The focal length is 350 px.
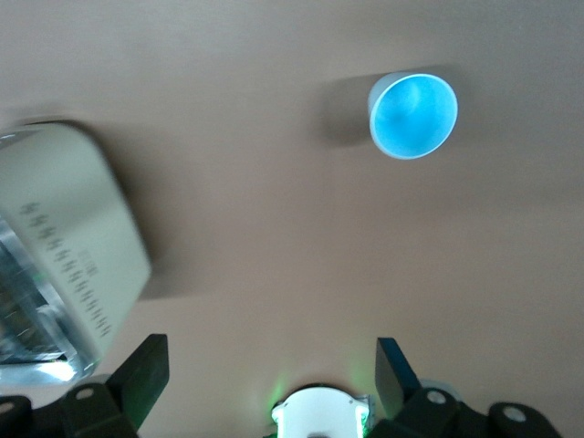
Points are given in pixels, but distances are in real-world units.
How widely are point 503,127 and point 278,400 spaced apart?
59.8 cm

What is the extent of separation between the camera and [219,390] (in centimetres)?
67.2

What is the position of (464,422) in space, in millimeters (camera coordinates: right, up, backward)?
(48, -57, -99)

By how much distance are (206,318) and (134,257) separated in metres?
0.163

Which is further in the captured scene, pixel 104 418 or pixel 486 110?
pixel 486 110

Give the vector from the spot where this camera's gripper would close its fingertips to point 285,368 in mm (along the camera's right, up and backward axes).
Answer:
(-7, -198, -468)

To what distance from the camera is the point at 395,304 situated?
1.781 ft

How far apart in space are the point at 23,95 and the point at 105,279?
0.226 meters

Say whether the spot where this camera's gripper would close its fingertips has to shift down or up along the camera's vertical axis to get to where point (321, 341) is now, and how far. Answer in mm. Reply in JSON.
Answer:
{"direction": "down", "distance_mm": 137}

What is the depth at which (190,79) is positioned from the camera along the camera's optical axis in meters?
0.381

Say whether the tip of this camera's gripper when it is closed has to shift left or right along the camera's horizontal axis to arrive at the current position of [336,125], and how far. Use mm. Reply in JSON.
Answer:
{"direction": "right", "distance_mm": 58}

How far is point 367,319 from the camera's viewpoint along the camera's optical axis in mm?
562

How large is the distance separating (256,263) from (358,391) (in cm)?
35.0

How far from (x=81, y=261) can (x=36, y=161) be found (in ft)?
0.358

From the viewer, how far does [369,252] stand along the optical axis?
494mm

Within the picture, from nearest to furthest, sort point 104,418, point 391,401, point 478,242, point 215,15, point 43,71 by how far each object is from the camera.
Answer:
1. point 104,418
2. point 391,401
3. point 215,15
4. point 43,71
5. point 478,242

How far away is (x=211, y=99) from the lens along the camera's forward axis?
1.284 ft

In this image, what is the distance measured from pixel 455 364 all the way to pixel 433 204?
33.3 cm

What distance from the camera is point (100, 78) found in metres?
0.382

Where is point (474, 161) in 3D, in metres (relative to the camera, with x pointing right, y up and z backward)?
(0.216, 0.074, -0.421)

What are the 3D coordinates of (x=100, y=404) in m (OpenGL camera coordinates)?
(-0.055, -0.051, -0.099)

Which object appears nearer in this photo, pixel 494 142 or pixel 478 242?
pixel 494 142

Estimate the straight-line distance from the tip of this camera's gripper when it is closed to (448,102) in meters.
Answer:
0.280

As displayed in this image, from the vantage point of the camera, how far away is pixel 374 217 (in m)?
0.464

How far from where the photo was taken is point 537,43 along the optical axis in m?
0.355

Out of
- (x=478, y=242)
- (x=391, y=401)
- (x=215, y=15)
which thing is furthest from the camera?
(x=478, y=242)

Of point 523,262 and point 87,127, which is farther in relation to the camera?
point 523,262
